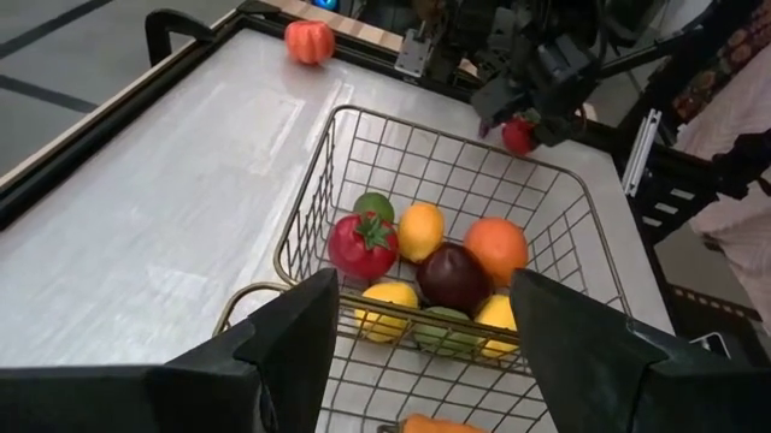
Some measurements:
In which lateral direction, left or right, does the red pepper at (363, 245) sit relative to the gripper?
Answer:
left
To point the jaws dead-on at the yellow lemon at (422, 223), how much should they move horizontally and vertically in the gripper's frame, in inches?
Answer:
1.0in to the right and 3.7in down
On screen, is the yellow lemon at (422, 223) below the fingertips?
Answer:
no
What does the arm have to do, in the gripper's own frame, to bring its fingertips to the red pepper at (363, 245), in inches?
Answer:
1.4in to the left, 3.6in down and 9.3in forward
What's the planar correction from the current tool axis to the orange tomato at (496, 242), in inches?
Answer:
4.0in to the right and 4.2in down
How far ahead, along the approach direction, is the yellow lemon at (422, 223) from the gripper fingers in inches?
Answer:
12.0in
